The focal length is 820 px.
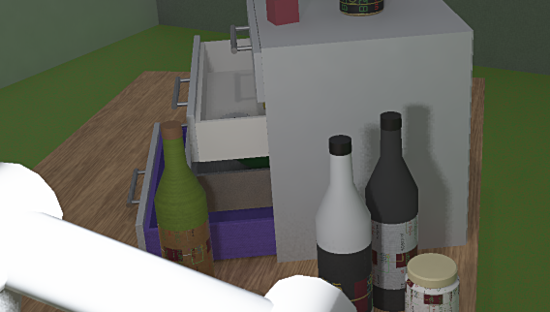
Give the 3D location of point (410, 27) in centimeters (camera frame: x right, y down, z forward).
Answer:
(20.9, -19.9, 126.3)

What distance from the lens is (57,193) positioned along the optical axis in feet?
5.448

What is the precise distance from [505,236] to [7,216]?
7.781 ft

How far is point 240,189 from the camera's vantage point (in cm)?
132.6

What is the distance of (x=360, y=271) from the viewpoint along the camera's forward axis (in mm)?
1120

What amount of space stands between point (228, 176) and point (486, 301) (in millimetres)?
1376

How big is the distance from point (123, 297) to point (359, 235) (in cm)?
56.0

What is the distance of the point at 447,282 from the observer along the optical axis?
1.048 m

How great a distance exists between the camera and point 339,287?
3.694 ft

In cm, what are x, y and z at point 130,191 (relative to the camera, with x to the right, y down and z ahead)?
(-26.8, 6.5, 152.5)

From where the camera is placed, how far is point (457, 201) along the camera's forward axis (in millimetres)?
1344

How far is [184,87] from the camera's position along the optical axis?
2.178m

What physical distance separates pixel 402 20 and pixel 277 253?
0.431 meters

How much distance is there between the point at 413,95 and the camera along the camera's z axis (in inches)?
49.64

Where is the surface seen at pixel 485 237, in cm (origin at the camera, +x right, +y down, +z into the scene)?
(70.6, 27.4, 275.1)

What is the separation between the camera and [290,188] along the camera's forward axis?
1.315m

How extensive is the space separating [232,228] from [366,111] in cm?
29.5
